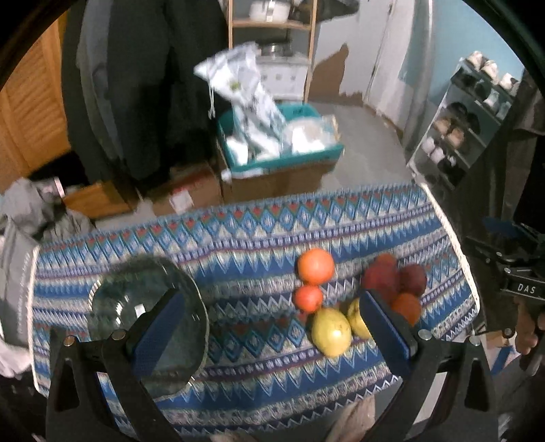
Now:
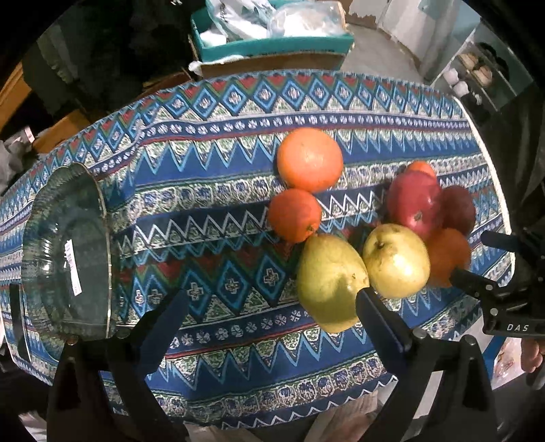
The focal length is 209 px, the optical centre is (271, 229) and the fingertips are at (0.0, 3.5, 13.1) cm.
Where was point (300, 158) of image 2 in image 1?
[310, 267]
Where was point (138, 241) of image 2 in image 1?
[218, 313]
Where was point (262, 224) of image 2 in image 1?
[289, 303]
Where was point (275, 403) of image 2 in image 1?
[301, 407]
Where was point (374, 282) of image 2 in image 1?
[355, 331]
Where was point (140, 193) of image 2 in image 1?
[218, 285]
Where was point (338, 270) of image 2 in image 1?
[333, 324]
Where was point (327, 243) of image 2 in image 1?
[327, 312]
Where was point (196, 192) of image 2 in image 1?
[252, 285]
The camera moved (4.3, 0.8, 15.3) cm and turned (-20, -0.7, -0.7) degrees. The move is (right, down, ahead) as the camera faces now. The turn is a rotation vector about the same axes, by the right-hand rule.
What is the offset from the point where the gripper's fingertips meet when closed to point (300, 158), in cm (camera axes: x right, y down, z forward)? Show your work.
In image 1: (310, 267)
Lens distortion: too large to triangulate
Estimated depth ≈ 15.9 cm
Right of the camera ≈ 2.3 cm
Down from the camera ≈ -5.7 cm
Offset = (right, down, depth) − fingertips = (2.3, -5.7, 15.9) − (0.0, 3.5, 13.1) = (2.3, -9.2, 2.8) cm
Is that point where the fingertips would close? no
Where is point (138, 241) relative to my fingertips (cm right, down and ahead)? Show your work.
In image 1: (218, 313)
Lens distortion: too large to triangulate
Estimated depth ≈ 15.8 cm
Right of the camera ≈ -11.7 cm
Down from the camera ≈ 1.1 cm
Offset = (right, down, depth) − fingertips = (-11.7, 1.1, 15.8) − (0.0, 3.5, 13.1) = (-11.7, -2.4, 2.7) cm
Is that point where the fingertips would close? no
